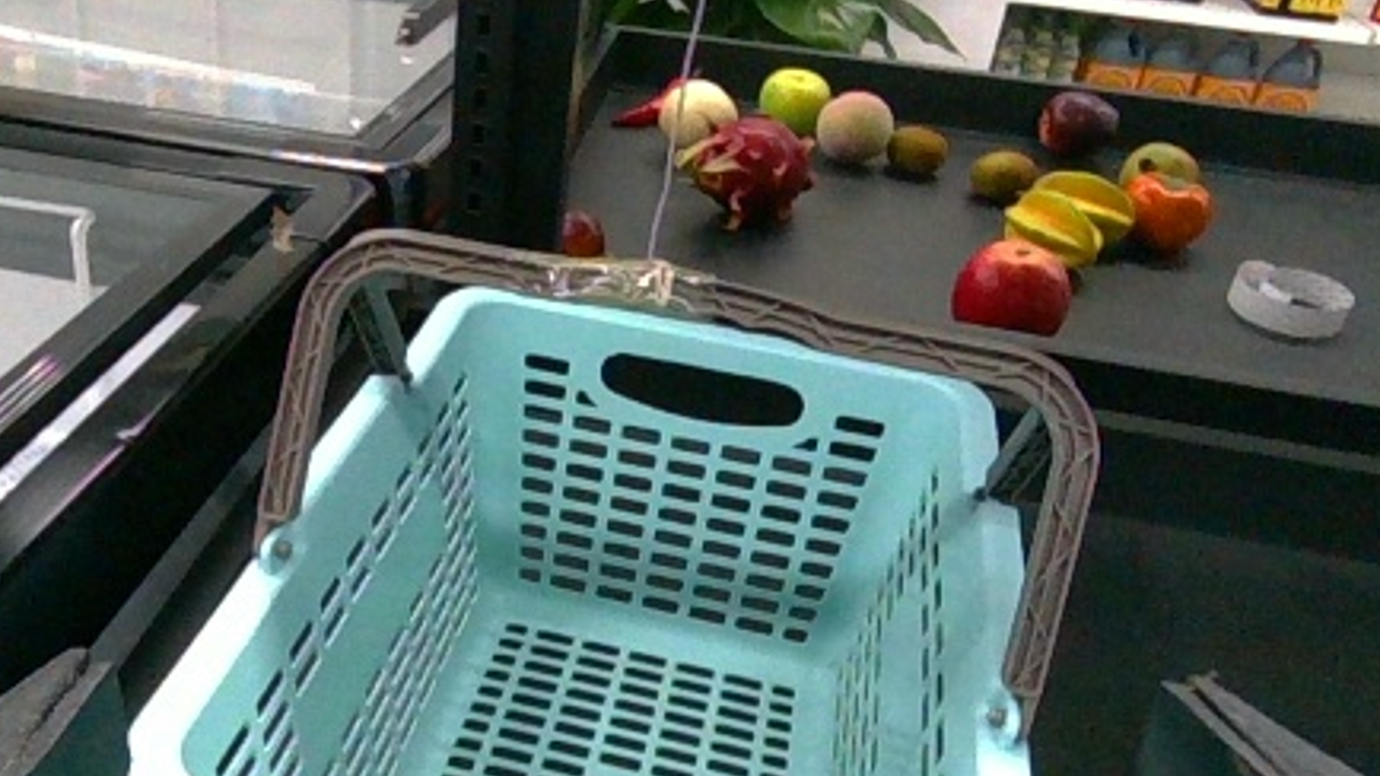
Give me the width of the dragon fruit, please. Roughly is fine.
approx. 10 cm
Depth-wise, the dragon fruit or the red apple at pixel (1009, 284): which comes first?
the red apple
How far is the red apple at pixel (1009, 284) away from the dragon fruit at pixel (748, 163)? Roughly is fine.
approx. 29 cm
